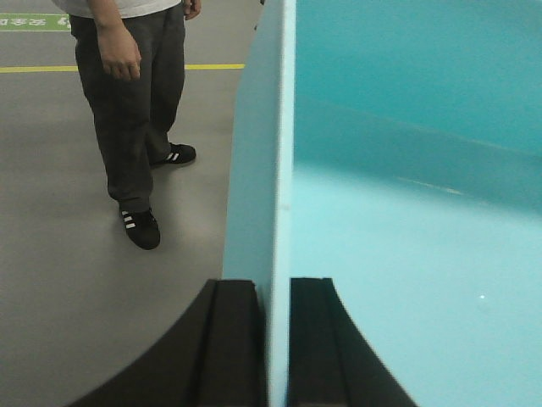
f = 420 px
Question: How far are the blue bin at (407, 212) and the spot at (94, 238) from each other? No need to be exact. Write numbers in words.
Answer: One hundred forty-one centimetres.

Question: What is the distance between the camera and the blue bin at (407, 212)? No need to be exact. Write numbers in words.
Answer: Twenty-five centimetres.

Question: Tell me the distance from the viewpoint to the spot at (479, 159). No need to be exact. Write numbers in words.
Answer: Twenty-seven centimetres.

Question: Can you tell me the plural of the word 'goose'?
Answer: Geese

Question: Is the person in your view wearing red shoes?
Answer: No, they're black and white.

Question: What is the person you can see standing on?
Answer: The grey floor

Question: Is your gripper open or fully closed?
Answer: It is slightly open, with a turquoise edge between its fingers.

